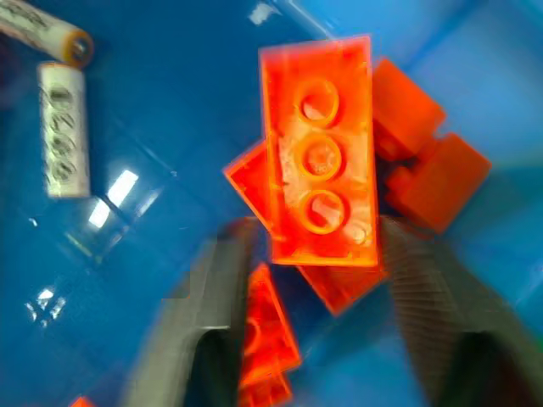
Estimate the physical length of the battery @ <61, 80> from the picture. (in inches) Approx. 2.2 in
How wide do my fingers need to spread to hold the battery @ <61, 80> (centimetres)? Approx. 1.8 cm
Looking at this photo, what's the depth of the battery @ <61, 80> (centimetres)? Approx. 14.0 cm
